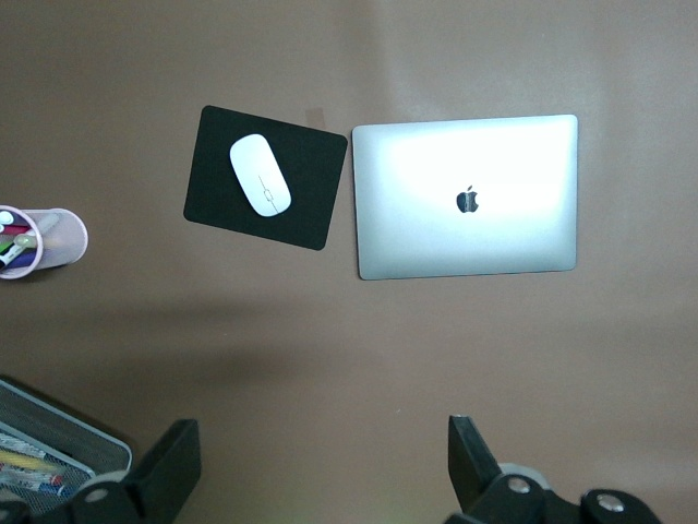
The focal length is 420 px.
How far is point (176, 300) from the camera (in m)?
0.62
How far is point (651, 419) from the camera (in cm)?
61.7
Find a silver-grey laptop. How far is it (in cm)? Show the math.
Position in the image: (461, 197)
Edges: (355, 203), (576, 192)
Apparent span = sqrt((576 - 355)**2 + (203 - 192)**2) = 221 px
Real span ~ 30.3 cm
Distance = focal length * real span / apparent span = 420 * 30.3 / 221 = 57.6 cm
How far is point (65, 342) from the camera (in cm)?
63.4
